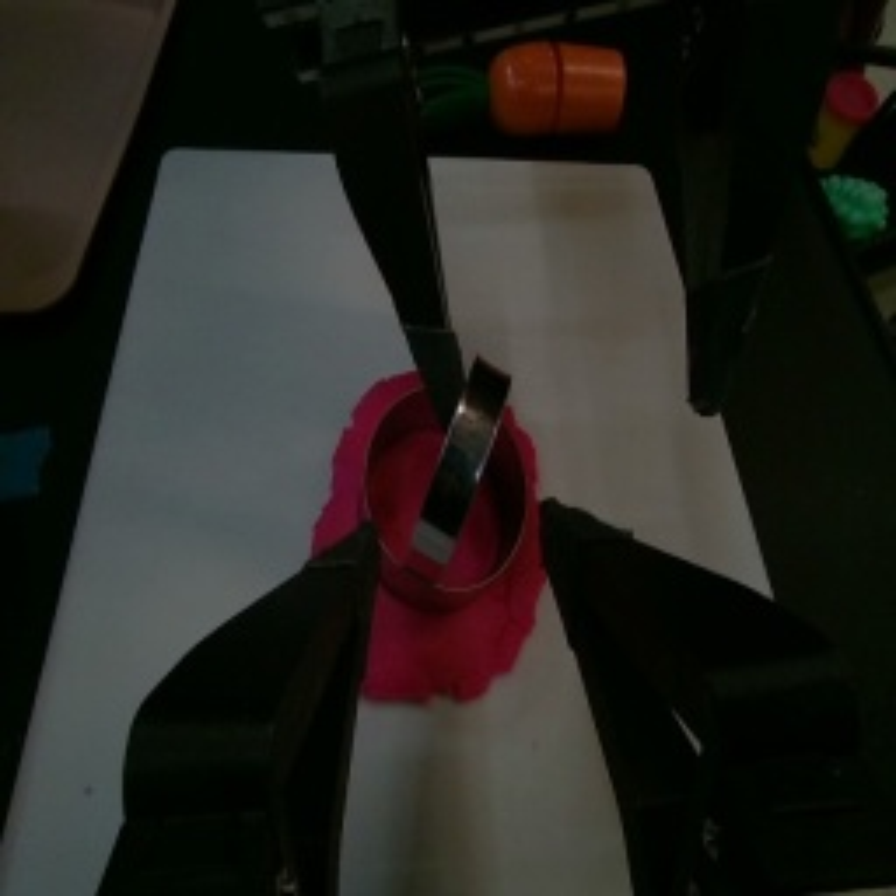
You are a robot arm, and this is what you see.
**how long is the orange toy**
2.9 inches

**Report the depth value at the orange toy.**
11.5 inches

